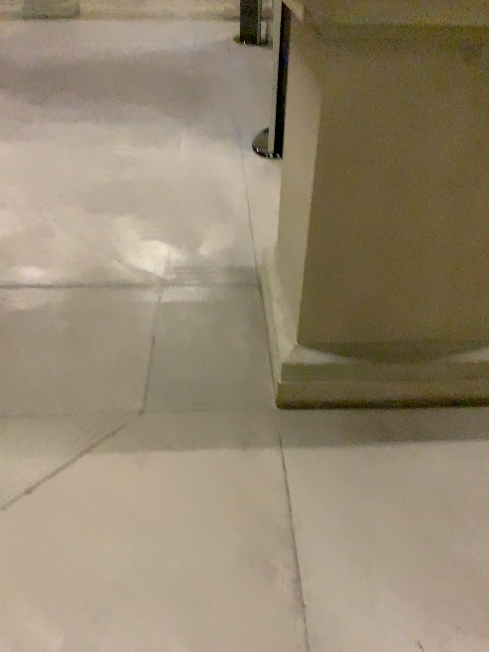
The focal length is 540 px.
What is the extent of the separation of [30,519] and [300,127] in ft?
4.82

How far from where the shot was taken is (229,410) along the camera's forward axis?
78.2 inches

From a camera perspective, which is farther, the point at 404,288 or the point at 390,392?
the point at 390,392

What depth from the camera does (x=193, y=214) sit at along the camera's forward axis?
10.8ft

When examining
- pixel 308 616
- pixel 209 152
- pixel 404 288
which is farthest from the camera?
pixel 209 152

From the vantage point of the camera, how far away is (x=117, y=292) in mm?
2561

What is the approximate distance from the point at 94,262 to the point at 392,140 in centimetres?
178

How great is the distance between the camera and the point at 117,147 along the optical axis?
169 inches

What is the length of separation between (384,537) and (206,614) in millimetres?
545

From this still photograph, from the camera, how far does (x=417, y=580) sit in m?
1.45

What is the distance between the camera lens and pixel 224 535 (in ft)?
5.10

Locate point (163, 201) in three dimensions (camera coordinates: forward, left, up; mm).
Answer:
(3441, 512, 749)

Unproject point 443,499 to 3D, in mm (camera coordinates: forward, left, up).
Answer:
(1670, -616, -556)

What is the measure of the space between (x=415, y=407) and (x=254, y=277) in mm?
1082

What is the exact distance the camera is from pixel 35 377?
2.06 m

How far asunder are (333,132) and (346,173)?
12cm

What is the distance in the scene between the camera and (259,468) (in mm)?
1745

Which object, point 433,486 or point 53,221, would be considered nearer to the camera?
point 433,486

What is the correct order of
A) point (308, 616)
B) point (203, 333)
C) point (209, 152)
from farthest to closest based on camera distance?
1. point (209, 152)
2. point (203, 333)
3. point (308, 616)

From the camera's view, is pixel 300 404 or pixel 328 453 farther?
pixel 300 404

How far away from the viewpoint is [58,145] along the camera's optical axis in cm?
436

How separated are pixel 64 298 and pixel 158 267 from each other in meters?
0.50

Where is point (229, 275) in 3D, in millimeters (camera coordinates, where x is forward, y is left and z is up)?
(2730, 72, 222)
